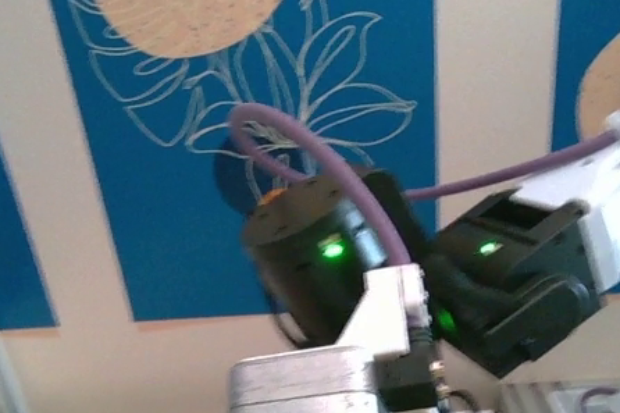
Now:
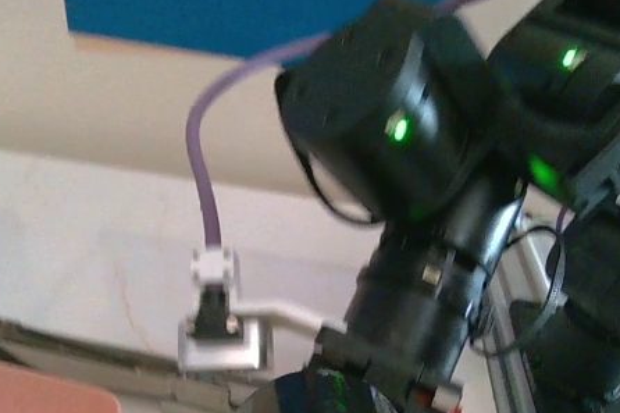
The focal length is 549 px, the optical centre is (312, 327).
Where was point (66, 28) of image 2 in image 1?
[131, 320]
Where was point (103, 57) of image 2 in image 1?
[163, 335]
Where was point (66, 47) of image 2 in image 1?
[132, 335]
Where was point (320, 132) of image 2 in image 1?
moved
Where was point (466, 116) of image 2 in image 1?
moved
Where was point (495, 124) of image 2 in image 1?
moved
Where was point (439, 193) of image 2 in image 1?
moved
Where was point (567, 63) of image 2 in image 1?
moved
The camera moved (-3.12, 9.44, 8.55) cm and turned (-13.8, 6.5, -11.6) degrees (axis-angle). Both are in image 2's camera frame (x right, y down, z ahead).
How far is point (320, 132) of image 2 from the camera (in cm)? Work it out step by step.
Match in image 1: it moved, so can't triangulate
Estimated depth ≈ 19.1 cm
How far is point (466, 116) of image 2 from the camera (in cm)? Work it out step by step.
Match in image 1: it moved, so can't triangulate
Estimated depth ≈ 20.8 cm
